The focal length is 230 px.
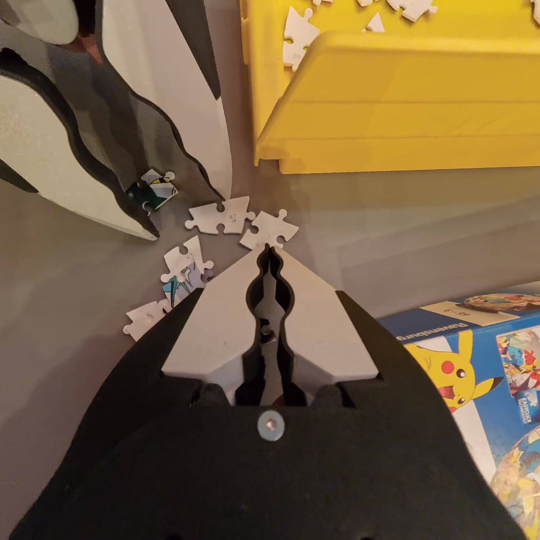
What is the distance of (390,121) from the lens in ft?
0.31

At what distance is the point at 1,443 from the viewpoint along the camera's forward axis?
0.14 m

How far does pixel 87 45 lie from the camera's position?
0.10 m

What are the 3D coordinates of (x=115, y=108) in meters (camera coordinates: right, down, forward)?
(-0.103, -0.108, 0.151)

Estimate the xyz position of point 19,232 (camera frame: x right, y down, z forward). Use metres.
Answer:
(-0.158, -0.024, 0.143)

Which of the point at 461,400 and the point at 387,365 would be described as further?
the point at 461,400

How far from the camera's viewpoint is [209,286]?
9.7 cm

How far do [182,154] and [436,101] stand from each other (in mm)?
140

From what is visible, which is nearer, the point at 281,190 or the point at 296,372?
the point at 296,372

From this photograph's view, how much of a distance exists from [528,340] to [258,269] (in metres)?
0.14

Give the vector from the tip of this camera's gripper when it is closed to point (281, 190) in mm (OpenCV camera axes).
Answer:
(7, -41, 6)

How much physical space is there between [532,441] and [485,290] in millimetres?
94

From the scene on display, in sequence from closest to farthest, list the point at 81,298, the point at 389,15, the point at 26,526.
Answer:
1. the point at 26,526
2. the point at 81,298
3. the point at 389,15

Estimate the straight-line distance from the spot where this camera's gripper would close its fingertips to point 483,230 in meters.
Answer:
0.16

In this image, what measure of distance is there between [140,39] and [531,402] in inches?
8.98

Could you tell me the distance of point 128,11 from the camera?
0.229 ft

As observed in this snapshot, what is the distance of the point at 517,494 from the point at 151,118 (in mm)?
296

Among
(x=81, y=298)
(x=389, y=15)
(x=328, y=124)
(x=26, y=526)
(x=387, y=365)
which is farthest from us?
(x=389, y=15)

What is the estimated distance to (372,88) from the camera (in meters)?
0.07

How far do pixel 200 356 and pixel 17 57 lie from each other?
0.421 feet

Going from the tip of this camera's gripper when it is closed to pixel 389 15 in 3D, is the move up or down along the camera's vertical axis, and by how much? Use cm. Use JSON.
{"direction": "up", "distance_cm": 17.1}

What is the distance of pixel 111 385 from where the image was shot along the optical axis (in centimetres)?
6.0

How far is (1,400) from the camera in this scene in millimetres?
138

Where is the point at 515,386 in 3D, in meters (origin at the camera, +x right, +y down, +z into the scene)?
(0.123, 0.058, 0.113)

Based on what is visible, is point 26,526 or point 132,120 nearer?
point 26,526

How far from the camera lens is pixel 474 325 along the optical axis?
0.384ft

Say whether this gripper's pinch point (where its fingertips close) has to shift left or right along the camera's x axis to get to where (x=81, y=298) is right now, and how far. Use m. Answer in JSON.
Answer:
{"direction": "left", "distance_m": 0.121}
